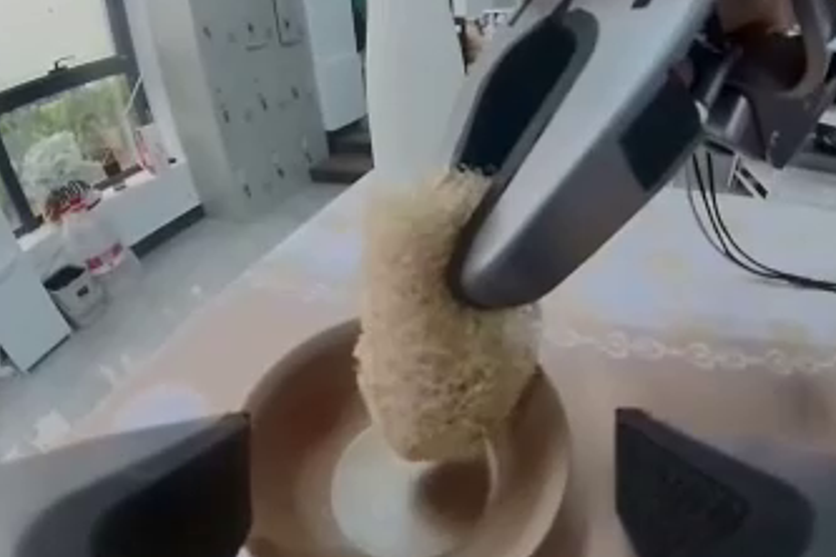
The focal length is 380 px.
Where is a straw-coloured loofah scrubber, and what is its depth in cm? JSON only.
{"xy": [443, 370], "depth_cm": 11.3}
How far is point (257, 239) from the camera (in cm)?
194.3
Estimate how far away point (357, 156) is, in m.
2.648
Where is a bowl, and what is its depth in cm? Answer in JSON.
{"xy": [365, 535], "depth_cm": 11.7}
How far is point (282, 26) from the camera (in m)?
2.072
